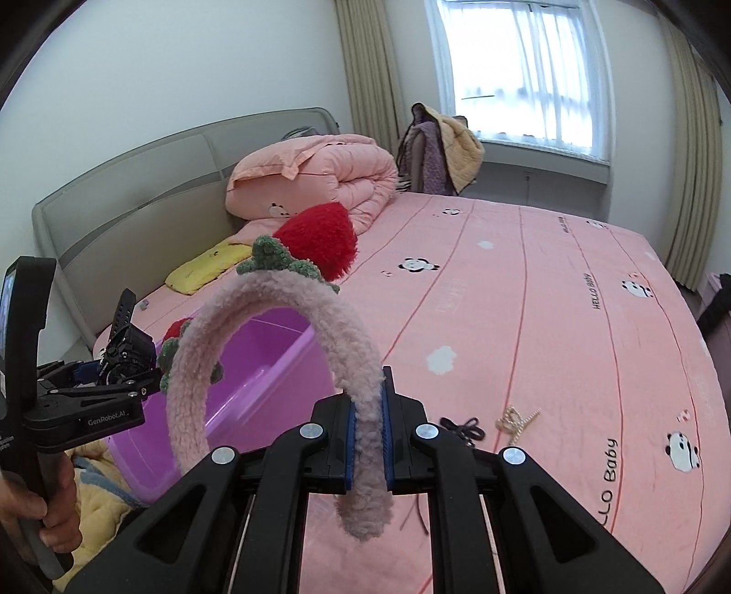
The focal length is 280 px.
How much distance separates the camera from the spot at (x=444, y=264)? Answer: 83.9 centimeters
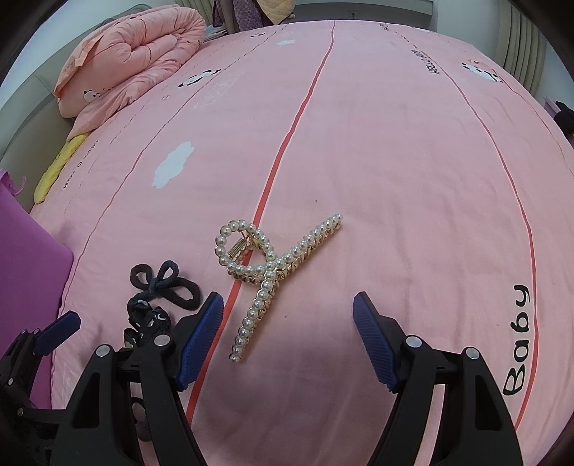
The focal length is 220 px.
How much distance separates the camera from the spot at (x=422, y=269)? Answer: 12.2 centimeters
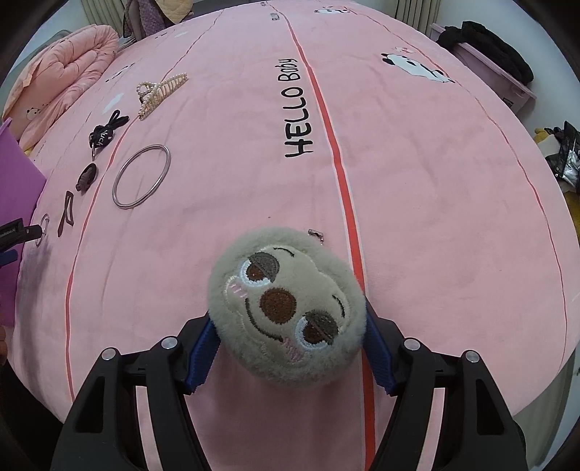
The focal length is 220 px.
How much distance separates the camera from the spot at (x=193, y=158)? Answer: 16.7 centimeters
